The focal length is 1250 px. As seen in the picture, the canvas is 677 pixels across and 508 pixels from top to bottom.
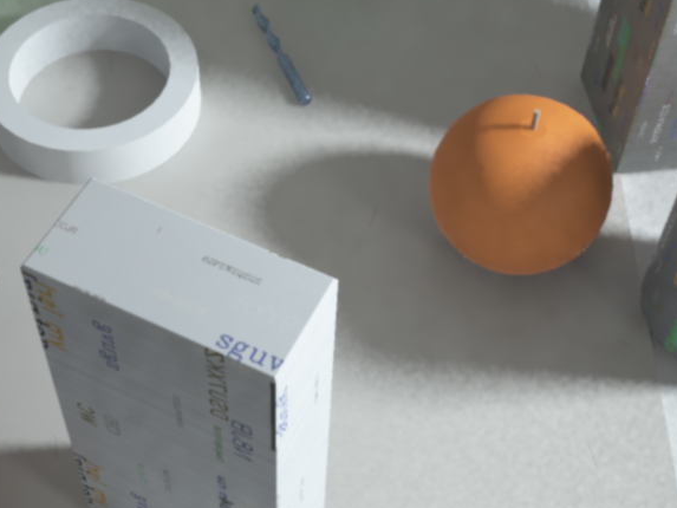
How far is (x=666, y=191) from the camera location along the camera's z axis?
58.7 cm

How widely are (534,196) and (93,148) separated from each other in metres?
0.198

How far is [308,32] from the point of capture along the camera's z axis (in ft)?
2.102

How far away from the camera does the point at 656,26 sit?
1.718 ft

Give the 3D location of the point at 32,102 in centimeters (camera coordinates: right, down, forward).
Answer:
(-15.0, -7.4, 60.6)

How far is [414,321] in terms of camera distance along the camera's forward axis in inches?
21.16

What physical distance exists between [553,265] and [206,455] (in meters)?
0.202

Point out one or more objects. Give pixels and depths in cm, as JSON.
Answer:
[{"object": "box", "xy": [184, 368], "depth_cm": 34.5}]

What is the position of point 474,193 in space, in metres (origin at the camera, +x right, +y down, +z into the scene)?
(0.055, -0.025, 0.508)

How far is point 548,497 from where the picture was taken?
0.491 m

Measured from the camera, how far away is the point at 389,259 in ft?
1.827

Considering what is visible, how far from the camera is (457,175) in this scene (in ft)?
1.682

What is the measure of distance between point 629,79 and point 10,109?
281 millimetres

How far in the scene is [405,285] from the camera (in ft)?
1.801
